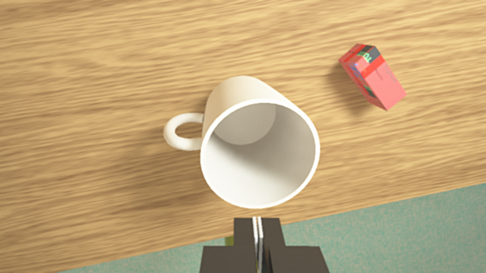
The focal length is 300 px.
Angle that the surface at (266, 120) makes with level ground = 0°
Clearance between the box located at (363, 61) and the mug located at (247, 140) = 82 millimeters
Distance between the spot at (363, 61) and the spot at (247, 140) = 157 millimeters
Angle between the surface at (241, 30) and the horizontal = 0°
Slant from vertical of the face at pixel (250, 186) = 1°
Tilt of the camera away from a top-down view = 22°
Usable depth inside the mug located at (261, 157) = 124 millimeters
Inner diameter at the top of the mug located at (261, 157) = 90 millimeters
